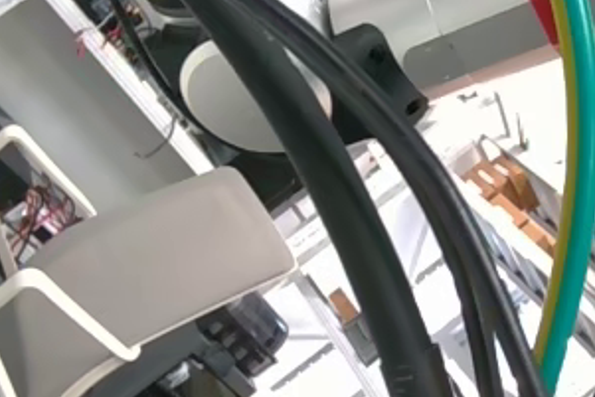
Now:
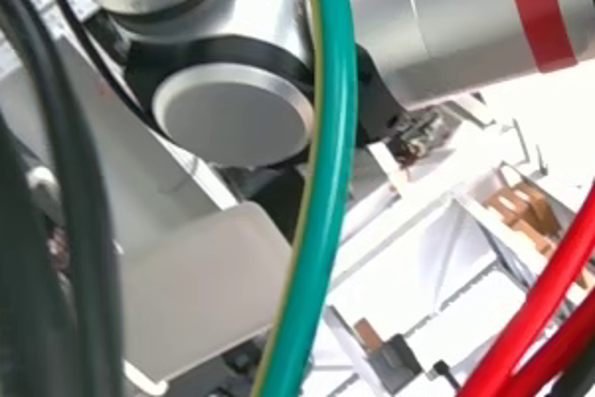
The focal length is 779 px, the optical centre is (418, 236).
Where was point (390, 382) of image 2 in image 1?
[364, 352]
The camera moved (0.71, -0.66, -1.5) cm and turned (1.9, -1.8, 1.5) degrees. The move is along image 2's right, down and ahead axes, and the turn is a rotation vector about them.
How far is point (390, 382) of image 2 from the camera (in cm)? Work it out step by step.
In image 1: (364, 352)
Lens distortion: small
Without the rotation = (364, 352) rotated by (-1.9, 1.8, -1.5) degrees = (392, 379)
Parallax in y = 379 - 382 = -3 px, too small to triangulate
Depth ≈ 273.4 cm
